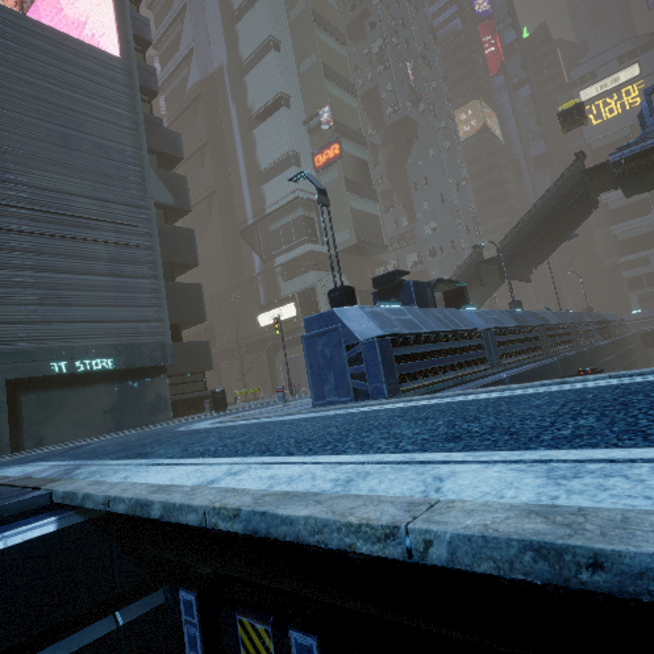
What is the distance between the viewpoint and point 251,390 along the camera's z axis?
18.4 metres

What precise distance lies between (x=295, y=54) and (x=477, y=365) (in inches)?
1665

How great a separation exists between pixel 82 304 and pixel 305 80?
119 ft

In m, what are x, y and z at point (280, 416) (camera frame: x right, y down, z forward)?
(-0.94, 1.84, 8.73)

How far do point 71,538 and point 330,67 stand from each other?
4760 cm

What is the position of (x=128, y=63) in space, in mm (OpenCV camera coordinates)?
(-8464, -11244, 17824)

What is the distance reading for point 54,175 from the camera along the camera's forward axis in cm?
1469

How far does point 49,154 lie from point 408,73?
4887 cm

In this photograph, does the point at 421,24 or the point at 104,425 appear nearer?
the point at 104,425

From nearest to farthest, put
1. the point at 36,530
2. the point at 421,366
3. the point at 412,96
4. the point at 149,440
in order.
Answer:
1. the point at 36,530
2. the point at 149,440
3. the point at 421,366
4. the point at 412,96

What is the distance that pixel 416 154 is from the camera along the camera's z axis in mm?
52811

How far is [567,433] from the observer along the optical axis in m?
2.46

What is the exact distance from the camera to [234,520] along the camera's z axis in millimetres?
2068

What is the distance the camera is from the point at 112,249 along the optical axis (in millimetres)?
15665

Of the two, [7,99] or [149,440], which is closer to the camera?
[149,440]

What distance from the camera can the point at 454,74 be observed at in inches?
3049

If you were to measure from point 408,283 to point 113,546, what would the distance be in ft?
41.1

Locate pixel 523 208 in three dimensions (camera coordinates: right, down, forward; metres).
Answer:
(36.97, -22.35, 78.84)

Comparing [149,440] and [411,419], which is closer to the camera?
[411,419]

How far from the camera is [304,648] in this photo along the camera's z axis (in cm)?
257

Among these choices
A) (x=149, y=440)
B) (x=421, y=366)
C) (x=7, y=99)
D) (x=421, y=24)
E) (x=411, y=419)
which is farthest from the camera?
(x=421, y=24)

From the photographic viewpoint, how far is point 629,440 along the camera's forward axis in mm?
2083

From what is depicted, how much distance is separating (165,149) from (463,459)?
23848mm
